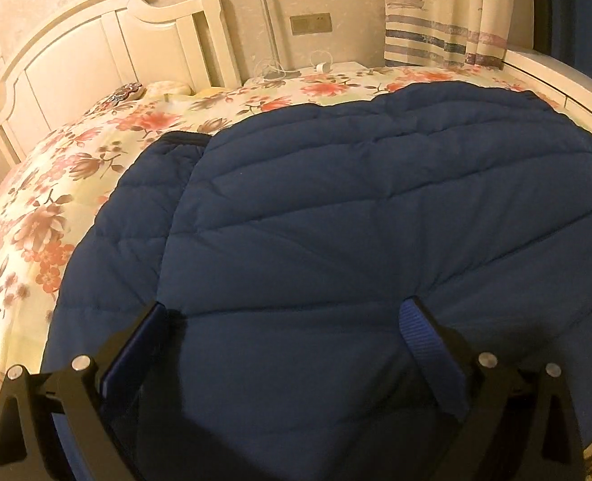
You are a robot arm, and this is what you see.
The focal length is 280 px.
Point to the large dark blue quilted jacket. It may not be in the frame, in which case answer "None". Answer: [374, 200]
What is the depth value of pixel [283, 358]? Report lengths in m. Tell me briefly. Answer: Looks like 0.098 m.
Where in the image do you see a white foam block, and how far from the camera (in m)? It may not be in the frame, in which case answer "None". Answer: None
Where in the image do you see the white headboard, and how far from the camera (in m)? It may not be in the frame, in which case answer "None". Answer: [104, 42], 0.755 m
